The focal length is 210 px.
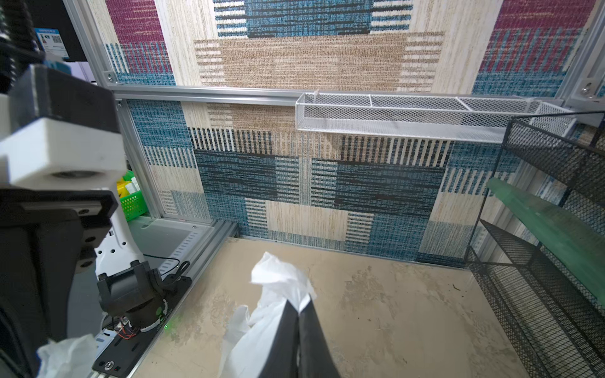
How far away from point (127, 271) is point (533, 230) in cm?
63.0

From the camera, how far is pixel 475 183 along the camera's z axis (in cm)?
50.4

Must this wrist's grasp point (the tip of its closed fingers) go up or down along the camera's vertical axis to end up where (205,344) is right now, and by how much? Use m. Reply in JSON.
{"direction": "down", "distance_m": 0.241}

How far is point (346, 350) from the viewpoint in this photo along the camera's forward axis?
0.41 metres

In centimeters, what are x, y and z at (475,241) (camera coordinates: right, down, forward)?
(47.2, 13.5, 56.7)

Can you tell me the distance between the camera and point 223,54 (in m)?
0.49

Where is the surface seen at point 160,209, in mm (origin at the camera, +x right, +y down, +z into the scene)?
(-504, 73, 775)

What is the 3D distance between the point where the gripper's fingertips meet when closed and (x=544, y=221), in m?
0.36

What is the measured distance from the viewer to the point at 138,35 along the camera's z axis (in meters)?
0.51

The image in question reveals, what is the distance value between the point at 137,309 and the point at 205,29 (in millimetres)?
565

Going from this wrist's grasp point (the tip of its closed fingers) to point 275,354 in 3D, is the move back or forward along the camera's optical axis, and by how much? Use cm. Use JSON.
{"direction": "back", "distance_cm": 3.3}

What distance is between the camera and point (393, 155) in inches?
20.30

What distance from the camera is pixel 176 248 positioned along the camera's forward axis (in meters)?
0.64

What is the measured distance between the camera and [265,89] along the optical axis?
49.5 cm

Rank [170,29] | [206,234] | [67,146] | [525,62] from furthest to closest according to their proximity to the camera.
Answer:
[206,234] > [170,29] > [525,62] > [67,146]

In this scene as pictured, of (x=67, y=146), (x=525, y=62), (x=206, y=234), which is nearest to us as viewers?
(x=67, y=146)

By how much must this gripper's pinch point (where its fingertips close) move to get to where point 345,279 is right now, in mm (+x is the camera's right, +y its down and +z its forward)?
(119, 169, 447)

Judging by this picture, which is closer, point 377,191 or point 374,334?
point 374,334

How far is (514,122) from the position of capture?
1.085 ft

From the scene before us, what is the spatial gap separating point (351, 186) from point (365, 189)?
3.8 centimetres

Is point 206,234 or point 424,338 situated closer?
point 424,338

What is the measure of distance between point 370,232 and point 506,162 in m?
0.34

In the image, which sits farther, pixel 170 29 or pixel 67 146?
pixel 170 29

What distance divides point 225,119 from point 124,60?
29.1cm

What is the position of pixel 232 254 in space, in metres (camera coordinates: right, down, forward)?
(-0.196, 0.181, 0.621)

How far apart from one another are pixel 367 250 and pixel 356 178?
9.35 inches

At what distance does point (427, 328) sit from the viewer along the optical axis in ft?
1.45
